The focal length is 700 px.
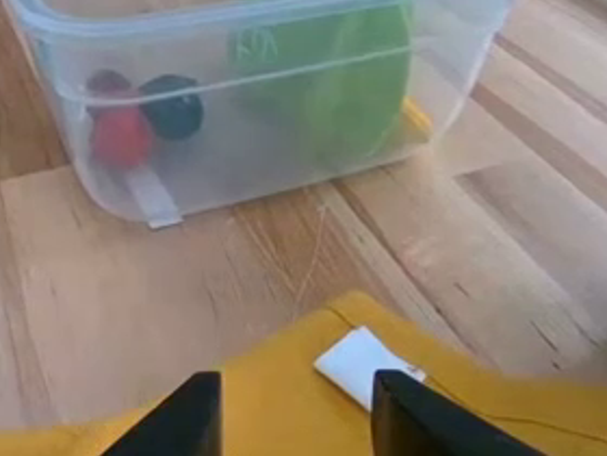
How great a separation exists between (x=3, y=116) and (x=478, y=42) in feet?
0.621

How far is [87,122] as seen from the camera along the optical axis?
21.5cm

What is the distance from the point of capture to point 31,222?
0.246 metres

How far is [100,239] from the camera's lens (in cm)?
24.3

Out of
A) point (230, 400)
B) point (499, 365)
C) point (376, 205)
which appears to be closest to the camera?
point (230, 400)

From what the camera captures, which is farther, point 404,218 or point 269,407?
point 404,218

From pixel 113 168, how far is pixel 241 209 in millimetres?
52

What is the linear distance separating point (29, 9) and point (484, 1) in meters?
0.145

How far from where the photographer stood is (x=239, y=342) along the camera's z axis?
21.7cm

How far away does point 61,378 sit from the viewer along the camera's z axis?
0.199 metres

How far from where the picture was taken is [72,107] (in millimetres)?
211

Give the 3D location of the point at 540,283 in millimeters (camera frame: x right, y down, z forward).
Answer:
(80, 19, 252)

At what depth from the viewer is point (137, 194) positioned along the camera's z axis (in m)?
0.242

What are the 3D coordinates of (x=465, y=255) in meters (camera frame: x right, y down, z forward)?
(0.056, 0.010, 0.258)

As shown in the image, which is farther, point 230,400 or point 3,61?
point 3,61

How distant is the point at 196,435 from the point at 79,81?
145mm

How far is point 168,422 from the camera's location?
3.32 inches

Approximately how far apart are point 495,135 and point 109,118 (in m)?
0.174

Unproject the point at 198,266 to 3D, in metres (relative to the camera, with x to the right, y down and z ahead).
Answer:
(-0.036, 0.013, 0.239)

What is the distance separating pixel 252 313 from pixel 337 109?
7.7 cm

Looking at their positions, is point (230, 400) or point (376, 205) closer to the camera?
point (230, 400)

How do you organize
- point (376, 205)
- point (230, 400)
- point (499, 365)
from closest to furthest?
point (230, 400), point (499, 365), point (376, 205)

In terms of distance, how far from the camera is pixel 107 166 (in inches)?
9.11
